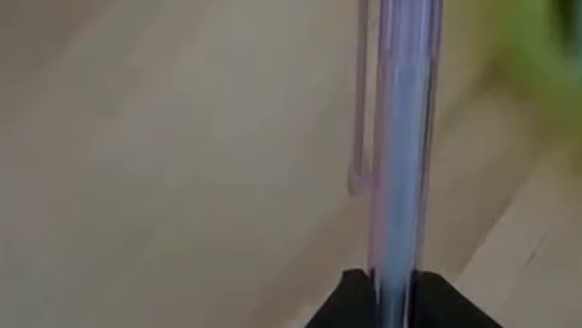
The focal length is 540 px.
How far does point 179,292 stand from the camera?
7.35 inches

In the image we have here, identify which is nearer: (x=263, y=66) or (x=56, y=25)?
(x=56, y=25)

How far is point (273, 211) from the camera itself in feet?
0.65

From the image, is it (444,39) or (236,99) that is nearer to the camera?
(236,99)

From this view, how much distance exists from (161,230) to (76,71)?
0.188ft

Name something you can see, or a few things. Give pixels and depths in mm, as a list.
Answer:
- pen (397, 139): 94 mm

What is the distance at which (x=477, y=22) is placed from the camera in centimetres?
23.3

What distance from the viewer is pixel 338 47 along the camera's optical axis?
0.694 ft

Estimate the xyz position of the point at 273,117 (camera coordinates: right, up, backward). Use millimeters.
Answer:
(-6, 16, -202)

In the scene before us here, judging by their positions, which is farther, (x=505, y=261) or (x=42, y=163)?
(x=505, y=261)

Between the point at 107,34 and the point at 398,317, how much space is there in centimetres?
14.0

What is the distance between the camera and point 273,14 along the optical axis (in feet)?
0.67

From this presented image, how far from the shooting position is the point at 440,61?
0.23m

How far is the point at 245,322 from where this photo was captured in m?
0.19

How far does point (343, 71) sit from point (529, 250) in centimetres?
11.7

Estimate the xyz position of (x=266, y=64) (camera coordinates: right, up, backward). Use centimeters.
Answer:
(-0.8, 3.6, -20.2)

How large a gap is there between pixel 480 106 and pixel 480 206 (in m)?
0.04

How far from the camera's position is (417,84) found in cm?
9.3
